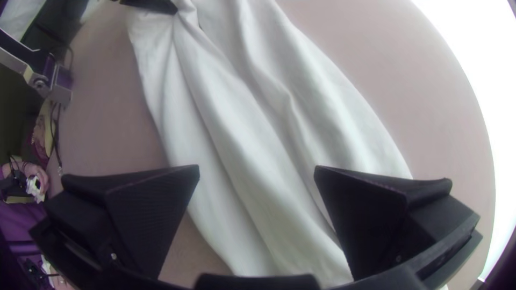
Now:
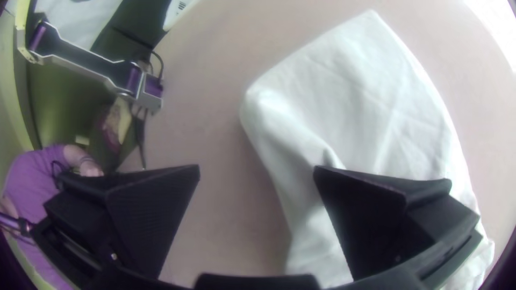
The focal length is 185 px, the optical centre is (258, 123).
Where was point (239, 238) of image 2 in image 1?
hidden
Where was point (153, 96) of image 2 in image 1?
[65, 88]
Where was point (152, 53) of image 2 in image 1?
[67, 48]
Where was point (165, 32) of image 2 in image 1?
[81, 25]
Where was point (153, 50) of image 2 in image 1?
[68, 46]
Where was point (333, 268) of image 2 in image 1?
[244, 243]
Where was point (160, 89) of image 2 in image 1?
[70, 81]
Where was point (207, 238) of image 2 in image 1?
hidden
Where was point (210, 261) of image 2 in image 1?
hidden
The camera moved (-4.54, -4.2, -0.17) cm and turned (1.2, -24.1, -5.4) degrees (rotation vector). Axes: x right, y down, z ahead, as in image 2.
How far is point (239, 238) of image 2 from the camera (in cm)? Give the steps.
In image 1: hidden, so can't triangulate
Estimated depth ~ 21.8 cm
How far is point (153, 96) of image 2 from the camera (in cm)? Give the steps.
In image 1: (65, 88)
Lens distortion: too large to triangulate
Estimated depth ~ 39.5 cm
